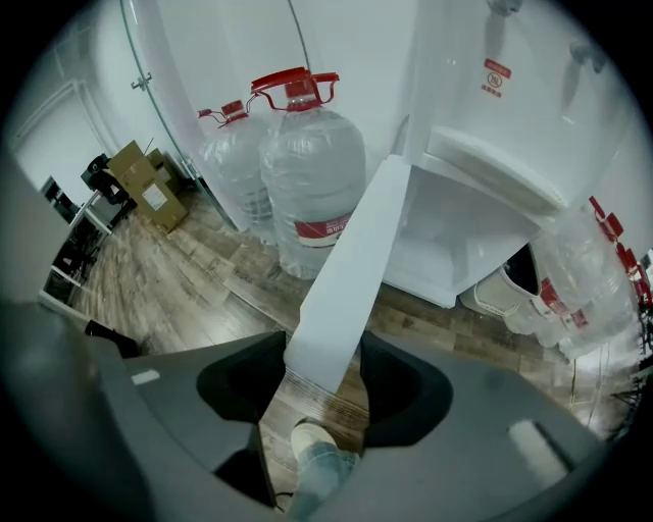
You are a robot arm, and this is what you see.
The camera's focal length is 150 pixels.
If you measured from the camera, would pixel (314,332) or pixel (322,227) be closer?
Pixel (314,332)
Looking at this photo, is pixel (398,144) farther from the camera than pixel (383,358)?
Yes
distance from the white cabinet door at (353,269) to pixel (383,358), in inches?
2.4 in
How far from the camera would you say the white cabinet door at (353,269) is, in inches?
4.3 in
